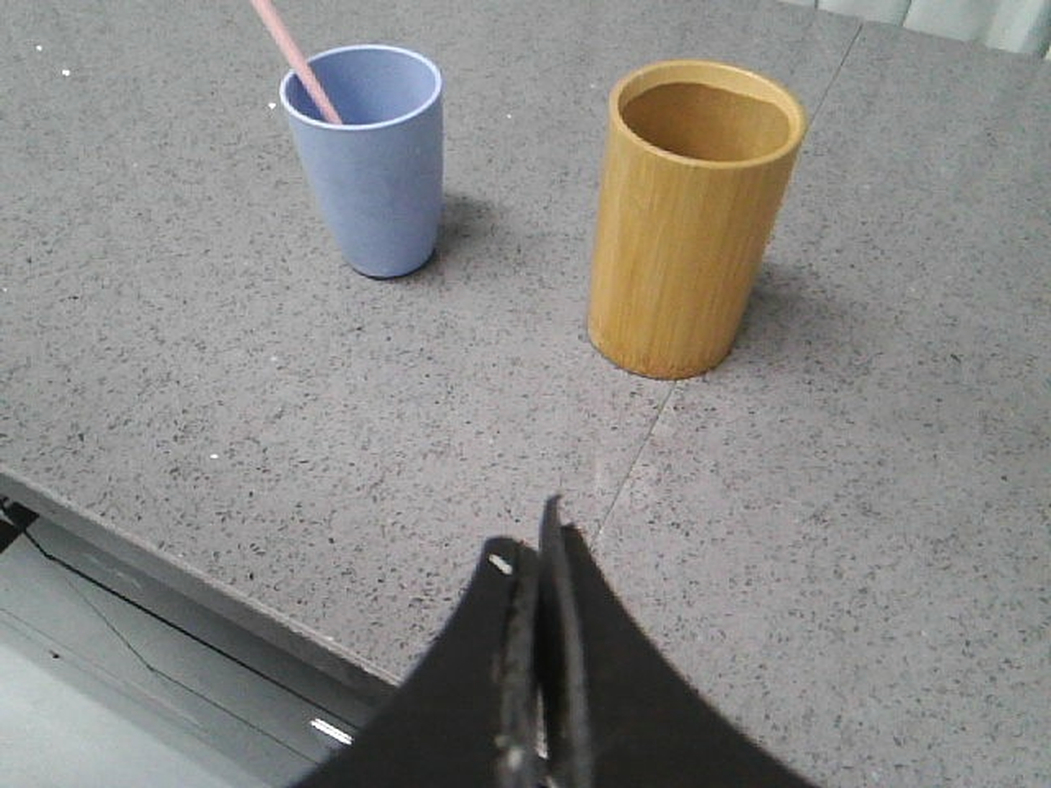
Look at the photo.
To grasp the blue cup, the gripper must open about 7.1 centimeters.
The bamboo cylinder is approximately 7.7 centimeters in width.
By real-world size, the winner out of the blue cup and the bamboo cylinder is the bamboo cylinder.
In this image, the depth of the blue cup is roughly 38.8 centimeters.
Depth-wise, of the chopstick and the bamboo cylinder, the nearer is the bamboo cylinder.
